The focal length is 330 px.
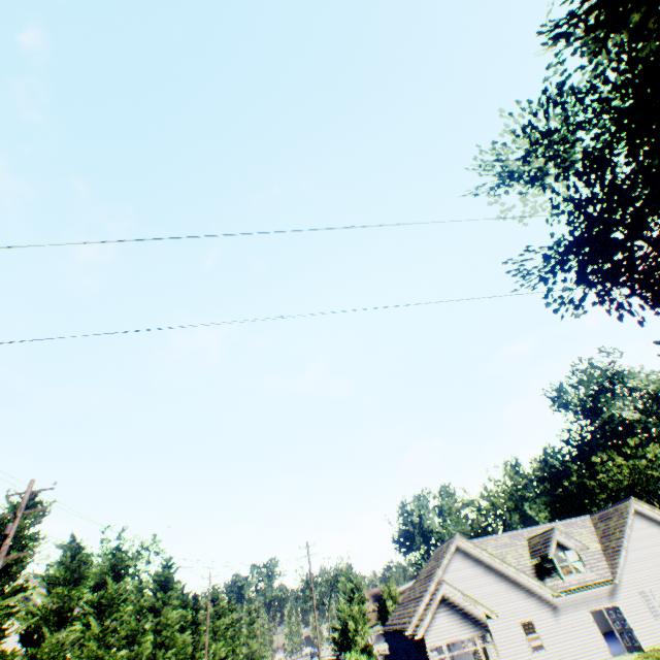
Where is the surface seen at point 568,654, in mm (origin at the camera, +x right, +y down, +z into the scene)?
(14774, 20071, 20422)

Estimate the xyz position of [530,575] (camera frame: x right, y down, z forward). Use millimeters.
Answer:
(13761, 16874, 22641)

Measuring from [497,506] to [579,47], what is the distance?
8719 centimetres

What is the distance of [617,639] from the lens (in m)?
24.6

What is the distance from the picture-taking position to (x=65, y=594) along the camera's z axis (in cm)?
1881

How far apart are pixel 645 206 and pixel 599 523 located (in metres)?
34.3

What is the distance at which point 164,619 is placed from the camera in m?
29.6

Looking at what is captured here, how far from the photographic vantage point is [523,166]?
27.1 ft

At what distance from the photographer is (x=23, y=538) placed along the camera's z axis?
1582cm

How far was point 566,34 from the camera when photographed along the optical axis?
4.00 metres

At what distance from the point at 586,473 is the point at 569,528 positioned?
35.8 m

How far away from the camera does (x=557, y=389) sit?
77312mm

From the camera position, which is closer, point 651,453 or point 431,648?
point 431,648

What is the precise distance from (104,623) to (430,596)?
21886 millimetres

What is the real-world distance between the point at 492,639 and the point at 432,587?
394 cm

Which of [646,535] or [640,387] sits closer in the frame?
[646,535]

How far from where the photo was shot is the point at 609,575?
23125 millimetres

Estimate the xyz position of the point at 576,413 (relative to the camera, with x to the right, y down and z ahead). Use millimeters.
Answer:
(54636, 18364, 73000)

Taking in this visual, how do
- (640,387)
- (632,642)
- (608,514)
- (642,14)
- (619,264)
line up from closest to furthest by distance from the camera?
(642,14)
(619,264)
(632,642)
(608,514)
(640,387)

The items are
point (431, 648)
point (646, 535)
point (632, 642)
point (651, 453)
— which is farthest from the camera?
point (651, 453)

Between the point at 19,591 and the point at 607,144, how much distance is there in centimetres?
2694

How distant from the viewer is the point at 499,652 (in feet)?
66.8
